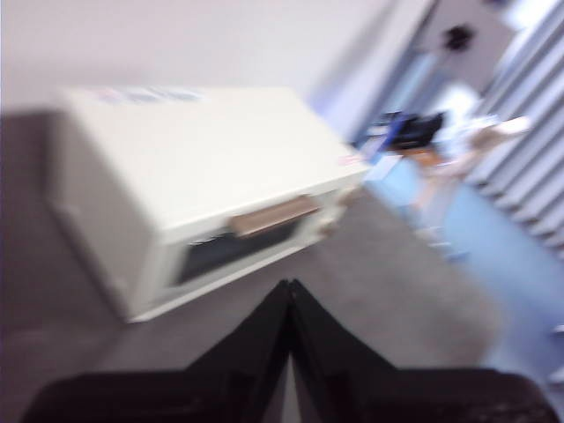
The along-axis distance from the fingertips to the blurred oven located at (204, 184) works out to 0.297 m.
To center on the blurred oven located at (204, 184), the arm must translate left.
